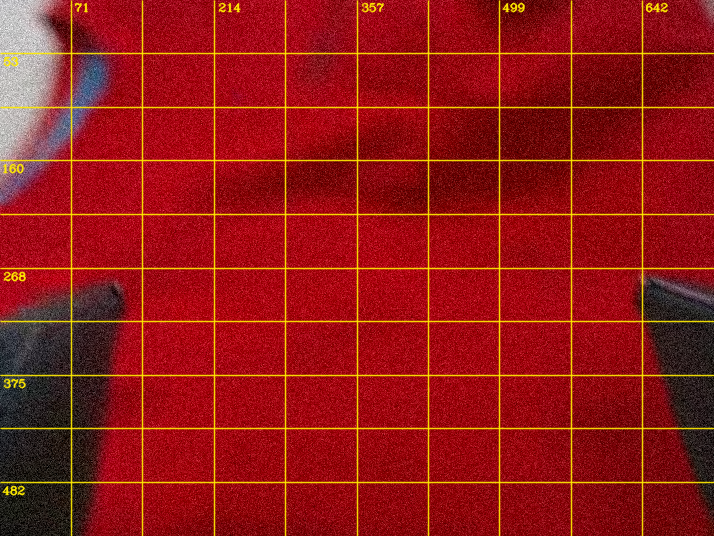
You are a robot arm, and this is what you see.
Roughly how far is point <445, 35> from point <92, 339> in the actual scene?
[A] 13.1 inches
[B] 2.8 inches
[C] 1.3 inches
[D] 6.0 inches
D
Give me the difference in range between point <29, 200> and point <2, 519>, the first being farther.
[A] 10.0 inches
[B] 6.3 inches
B
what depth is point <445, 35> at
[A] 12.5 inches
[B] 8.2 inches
B
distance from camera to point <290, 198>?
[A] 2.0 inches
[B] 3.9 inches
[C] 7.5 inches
C
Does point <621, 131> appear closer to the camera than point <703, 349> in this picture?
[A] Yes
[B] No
B
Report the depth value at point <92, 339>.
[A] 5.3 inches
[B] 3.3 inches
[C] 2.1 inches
B
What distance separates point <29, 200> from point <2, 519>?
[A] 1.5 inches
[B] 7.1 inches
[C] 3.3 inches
B
